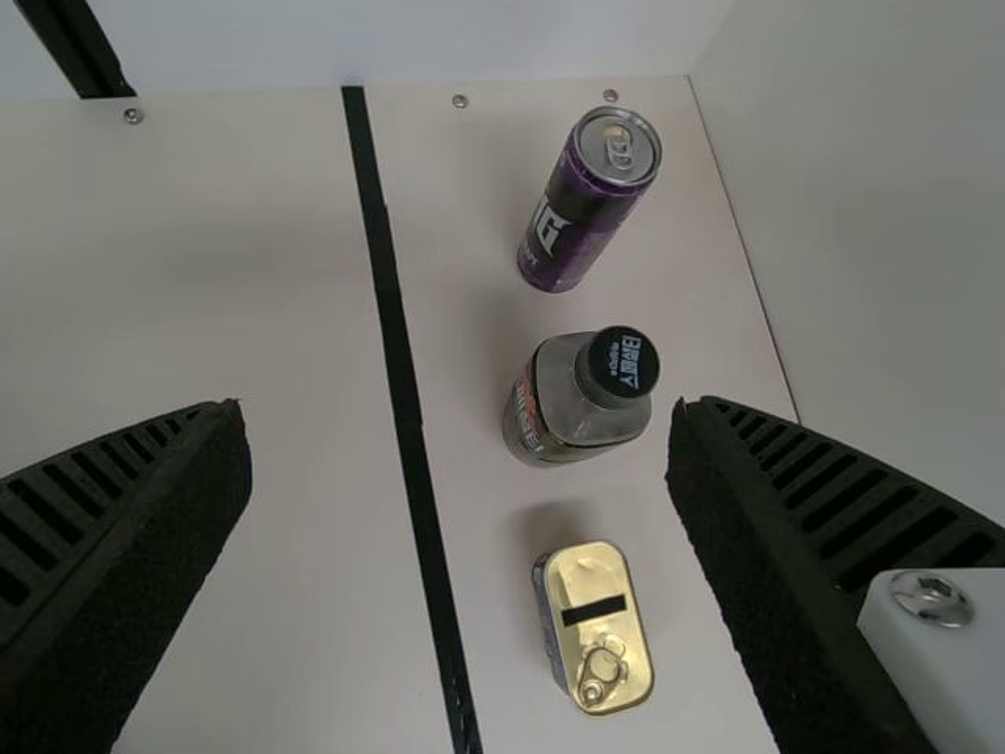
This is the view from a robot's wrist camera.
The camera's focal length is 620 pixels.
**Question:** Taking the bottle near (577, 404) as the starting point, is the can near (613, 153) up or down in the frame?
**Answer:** up

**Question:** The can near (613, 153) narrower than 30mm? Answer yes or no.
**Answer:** No.

